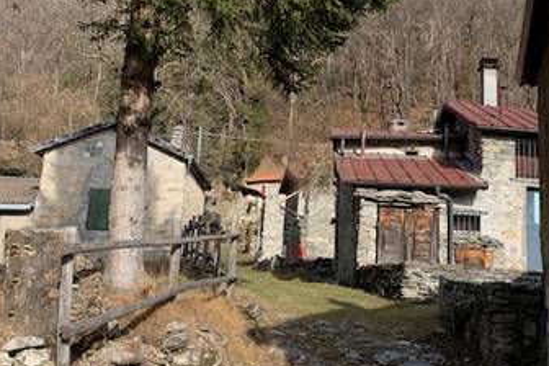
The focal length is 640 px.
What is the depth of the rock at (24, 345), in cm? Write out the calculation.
Opposite edges: (2, 348), (44, 339)
Real size ≈ 35.5 cm
Apparent size = √((44 − 2)² + (348 − 339)²) = 43 px
Depth = focal length × real size / apparent size = 640 × 35.5 / 43 = 528.4 cm
